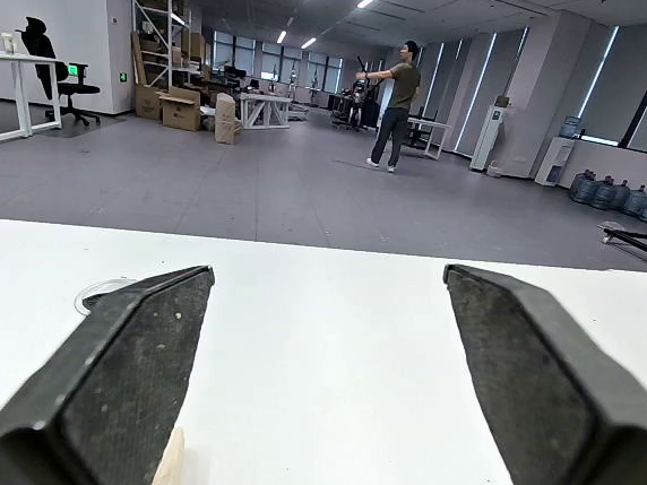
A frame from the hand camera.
How far off is the point at x=485, y=397 from whoever took this picture? Measure in cm. A rough figure will do. Number only. 8
What's the depth to the point at x=124, y=257? Measure in cm. A rough figure will do. Number only. 35
From the camera, how far is the point at x=120, y=312? Measure in cm. A rough figure will do. Number only. 7
Work out which of the point at x=147, y=311 and the point at x=91, y=254 is closer to the camera. point at x=147, y=311
Work out which of the point at x=5, y=364 and the point at x=240, y=248 is closer to the camera. point at x=5, y=364
Between the point at x=120, y=312 and the point at x=240, y=248, what's the distance? Measure in cm. A rough figure will do. Number only. 35
Now find how far the point at x=91, y=254 is from the point at x=147, y=311. Measure in cm. A rough figure will do. Number only. 34
